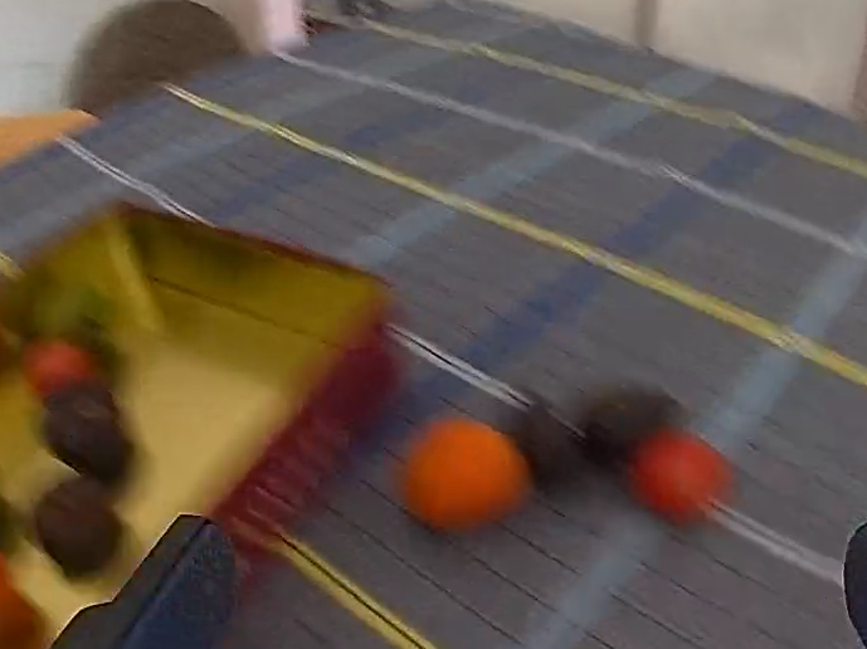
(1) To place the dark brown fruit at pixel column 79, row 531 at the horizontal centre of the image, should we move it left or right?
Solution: right
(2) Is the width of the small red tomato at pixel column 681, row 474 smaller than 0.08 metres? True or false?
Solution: true
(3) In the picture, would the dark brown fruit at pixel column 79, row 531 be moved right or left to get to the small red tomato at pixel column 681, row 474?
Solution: right
